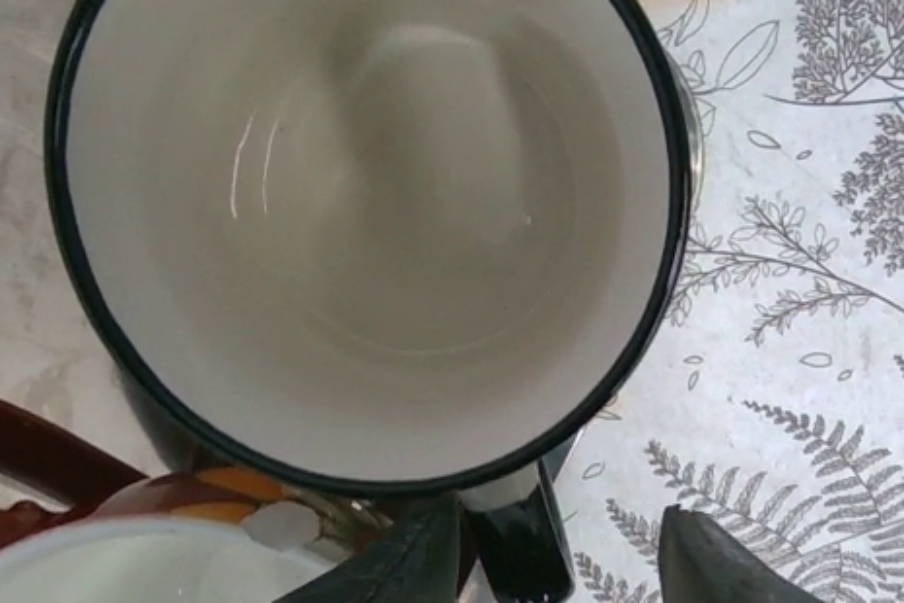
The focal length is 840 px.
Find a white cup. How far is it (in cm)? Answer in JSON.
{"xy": [368, 142], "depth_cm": 20.1}
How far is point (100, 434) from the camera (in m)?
0.219
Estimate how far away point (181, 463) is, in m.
0.221
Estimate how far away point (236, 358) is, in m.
0.128
